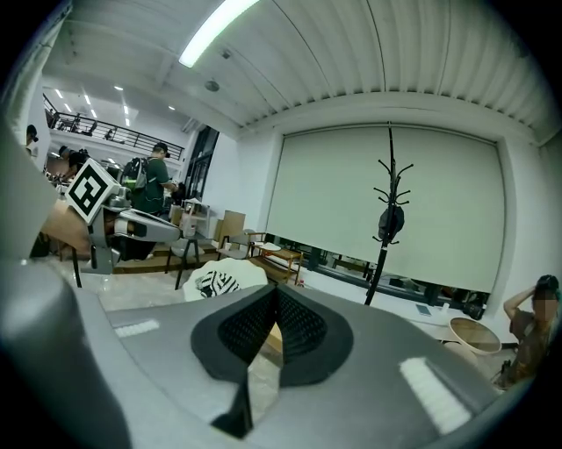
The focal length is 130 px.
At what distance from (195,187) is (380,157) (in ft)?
17.859

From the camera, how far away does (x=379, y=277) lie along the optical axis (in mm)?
856

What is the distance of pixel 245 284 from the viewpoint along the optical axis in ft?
4.132

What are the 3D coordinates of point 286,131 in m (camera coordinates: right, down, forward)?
(0.147, -1.506, 2.054)

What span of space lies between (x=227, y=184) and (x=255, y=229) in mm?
1270

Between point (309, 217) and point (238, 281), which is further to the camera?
point (309, 217)

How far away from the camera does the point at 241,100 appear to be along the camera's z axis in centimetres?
169.2

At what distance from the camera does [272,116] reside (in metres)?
1.966

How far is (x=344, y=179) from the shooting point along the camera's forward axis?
60.29 inches

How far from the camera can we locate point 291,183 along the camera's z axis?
1982 millimetres

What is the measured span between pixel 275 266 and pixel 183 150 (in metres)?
7.589

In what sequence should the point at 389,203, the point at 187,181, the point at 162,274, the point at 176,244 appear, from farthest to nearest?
the point at 187,181 → the point at 162,274 → the point at 176,244 → the point at 389,203

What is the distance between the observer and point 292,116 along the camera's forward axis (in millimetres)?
1719

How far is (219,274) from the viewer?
3.906 ft

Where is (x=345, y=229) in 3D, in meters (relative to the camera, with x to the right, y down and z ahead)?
(0.802, 0.120, 1.486)

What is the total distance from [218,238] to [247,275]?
1.513m

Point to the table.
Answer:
(270, 338)

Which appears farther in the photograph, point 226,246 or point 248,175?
point 248,175
